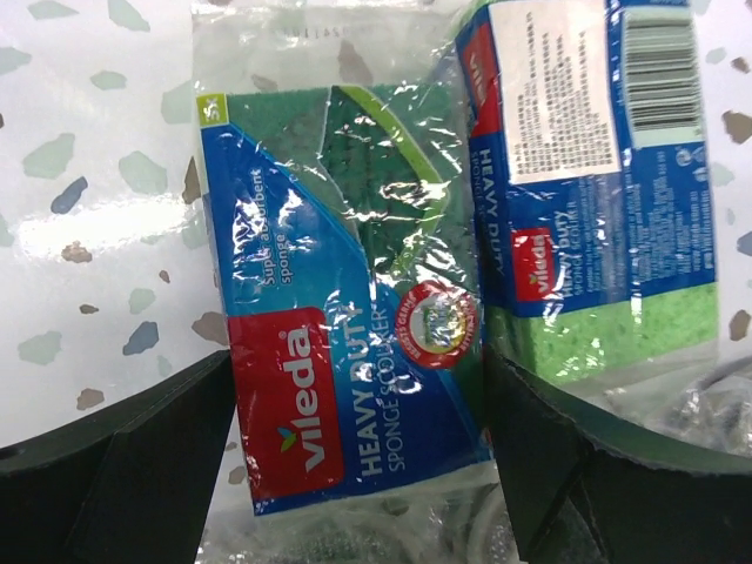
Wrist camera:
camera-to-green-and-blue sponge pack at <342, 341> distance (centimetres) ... 13
